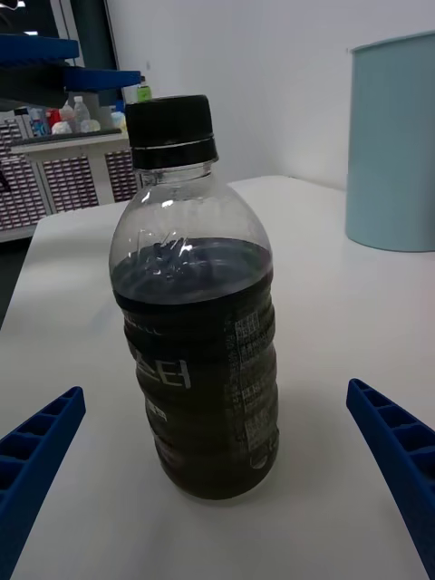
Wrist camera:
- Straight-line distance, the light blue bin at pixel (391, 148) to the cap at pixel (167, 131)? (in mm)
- 356 mm
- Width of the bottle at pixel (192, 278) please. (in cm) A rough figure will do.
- 6 cm
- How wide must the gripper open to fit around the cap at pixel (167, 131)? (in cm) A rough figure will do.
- 3 cm
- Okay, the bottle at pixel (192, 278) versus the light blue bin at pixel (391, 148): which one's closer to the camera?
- The bottle
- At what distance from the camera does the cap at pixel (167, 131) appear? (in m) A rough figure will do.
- 0.11 m
